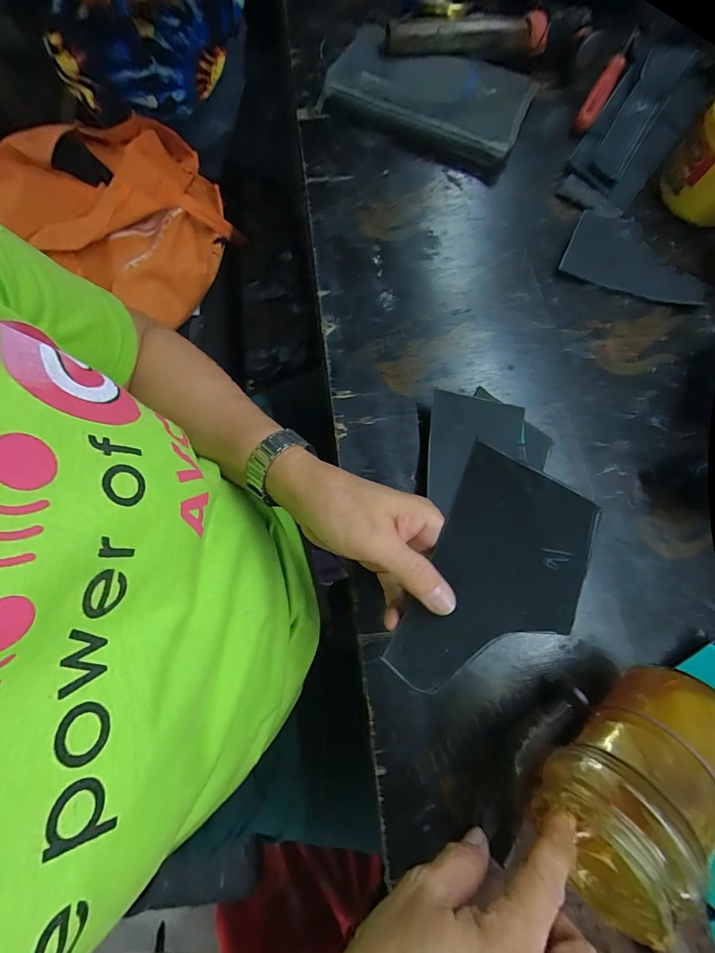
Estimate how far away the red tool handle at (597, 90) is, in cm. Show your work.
Edges: (622, 53), (575, 134)
Actual size ≈ 9.6 cm
Size in the image = √((622 − 575)² + (134 − 53)²) = 94 px
Focal length ≈ 390 px
Distance from the camera = focal length × actual size / size in the image = 390 × 9.6 / 94 = 39.8 cm
